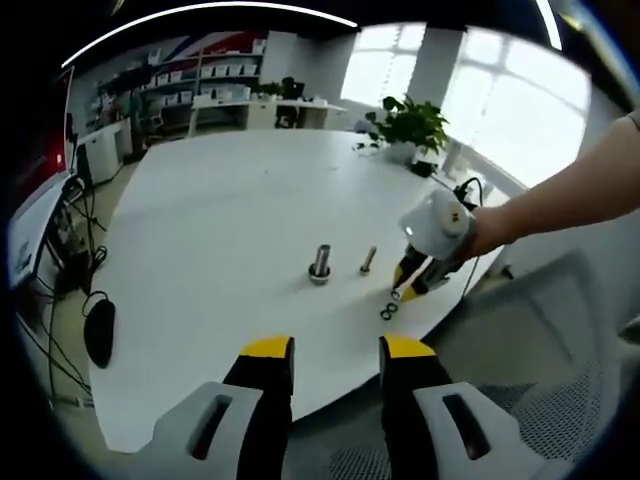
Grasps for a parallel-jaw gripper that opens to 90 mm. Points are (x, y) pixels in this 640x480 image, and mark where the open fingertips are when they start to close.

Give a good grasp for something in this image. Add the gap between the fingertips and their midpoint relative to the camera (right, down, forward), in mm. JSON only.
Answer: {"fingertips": [[305, 258], [337, 266]], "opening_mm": 51, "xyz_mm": [-18, 29, 323]}

